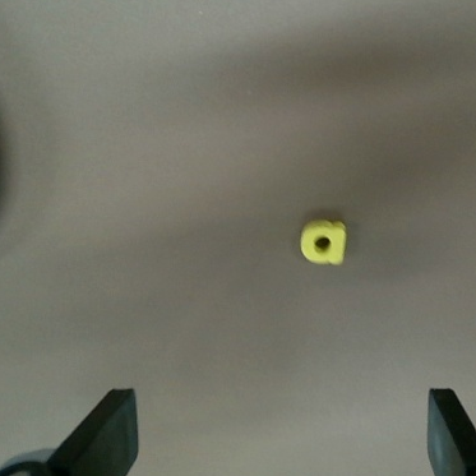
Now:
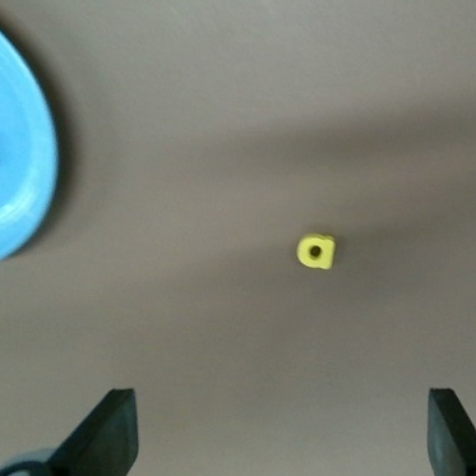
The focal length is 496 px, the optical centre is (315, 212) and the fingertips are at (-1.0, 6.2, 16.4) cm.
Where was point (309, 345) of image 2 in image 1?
[321, 348]
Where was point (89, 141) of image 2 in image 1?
[13, 99]
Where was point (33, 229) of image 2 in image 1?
out of view
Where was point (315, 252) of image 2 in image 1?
[322, 244]
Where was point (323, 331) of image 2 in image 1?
[337, 332]
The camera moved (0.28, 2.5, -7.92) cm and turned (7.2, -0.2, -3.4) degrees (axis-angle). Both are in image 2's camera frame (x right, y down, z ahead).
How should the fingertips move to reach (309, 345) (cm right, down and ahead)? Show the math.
Match in image 1: (321, 348)
Lens distortion: small
Without the rotation = (321, 348) rotated by (-7.2, 0.2, 3.4) degrees = (313, 418)
Disparity in y = 418 - 345 = 73 px
Pixels from centre = 418 - 212 = 206 px
Depth = (focal length * move down - pixels from centre * move ahead) / disparity = (496 * 2.5 - 206 * (-7.92)) / 73 = (1240 - (-1631.52)) / 73 = 2871.52 / 73 = 39.3 cm
Right of the camera = (x - centre x) * depth / focal length = (309 - 315) * 39.3 / 496 = -0.5 cm
Down from the camera = (y - centre y) * depth / focal length = (345 - 212) * 39.3 / 496 = 10.5 cm
From the fingertips = (right, down, depth) - fingertips = (-0.5, 10.5, 39.3) - (-1.0, 6.2, 16.4) = (0.5, 4.3, 22.9) cm
Between the fingers? no
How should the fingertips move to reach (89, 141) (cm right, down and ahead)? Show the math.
Match in image 1: (13, 99)
Lens distortion: small
Without the rotation = (13, 99) rotated by (-7.2, 0.2, 3.4) degrees = (27, 146)
Disparity in x = 27 - 89 = -62 px
Pixels from centre = 27 - 315 = -288 px
Depth = (focal length * move right - pixels from centre * move ahead) / disparity = (496 * 0.28 - (-288) * (-7.92)) / (-62) = (138.88 - 2280.96) / (-62) = -2142.08 / (-62) = 34.5 cm
Right of the camera = (x - centre x) * depth / focal length = (89 - 315) * 34.5 / 496 = -15.7 cm
Down from the camera = (y - centre y) * depth / focal length = (141 - 212) * 34.5 / 496 = -4.9 cm
From the fingertips = (right, down, depth) - fingertips = (-15.7, -4.9, 34.5) - (-1.0, 6.2, 16.4) = (-14.7, -11.1, 18.1) cm
Between the fingers? no
